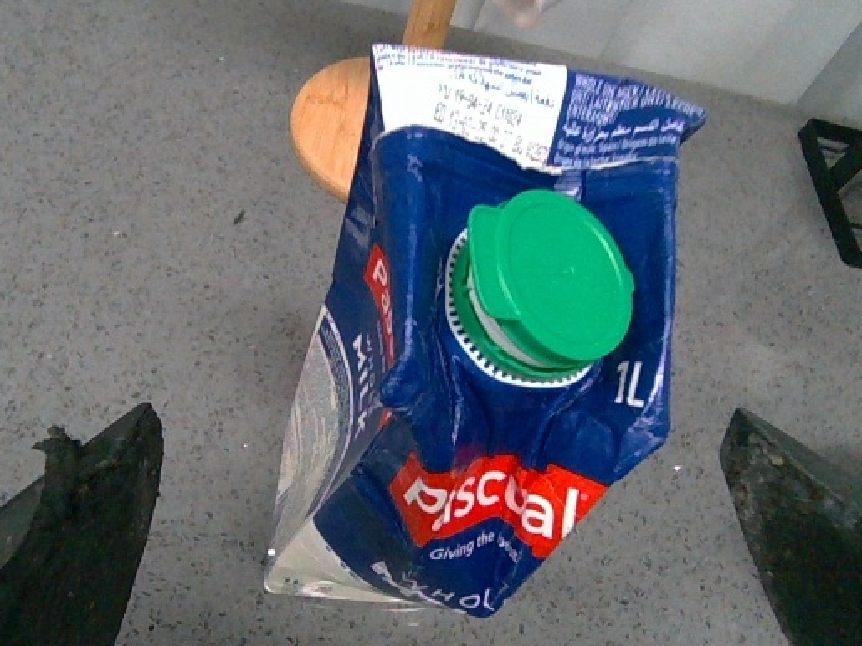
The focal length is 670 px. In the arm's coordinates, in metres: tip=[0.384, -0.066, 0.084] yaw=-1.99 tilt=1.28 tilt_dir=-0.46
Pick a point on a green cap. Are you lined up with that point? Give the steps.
Green cap: at (551, 273)
Going straight down, the gripper lands at: (422, 476)
Gap right in the image ≈ 0.016 m
Gap up in the image ≈ 0.023 m
Image right, in the arm's axes = (cos(yaw), sin(yaw)) = (cos(-1.99), sin(-1.99)) = (-0.407, -0.913)
Image up, in the arm's axes = (-sin(yaw), cos(yaw)) = (0.913, -0.407)
Move = gap right × image right + gap up × image up = 0.016 × (-0.407, -0.913) + 0.023 × (0.913, -0.407) = (0.014, -0.024) m
Target = tip + move = (0.384, -0.066) + (0.014, -0.024) = (0.398, -0.090) m
Length of the move = √(0.014² + (-0.024)²) = 0.028 m
Lined up (within 0.02 m)? 0.028 ≥ 0.02, so no
